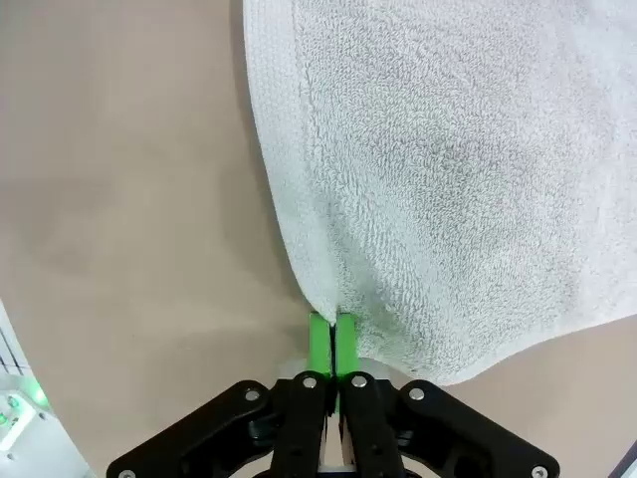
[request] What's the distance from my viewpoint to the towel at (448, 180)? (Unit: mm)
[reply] That's 136 millimeters.
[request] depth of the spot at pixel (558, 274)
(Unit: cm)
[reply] I'd say 15.9 centimeters.
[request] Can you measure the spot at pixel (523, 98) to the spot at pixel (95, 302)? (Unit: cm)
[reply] ~20.8 centimeters
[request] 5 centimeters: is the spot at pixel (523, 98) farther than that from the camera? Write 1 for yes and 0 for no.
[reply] 1
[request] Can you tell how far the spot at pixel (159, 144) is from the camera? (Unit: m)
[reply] Depth: 0.121 meters.
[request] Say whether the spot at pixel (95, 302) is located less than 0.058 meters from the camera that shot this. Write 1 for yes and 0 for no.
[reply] 0
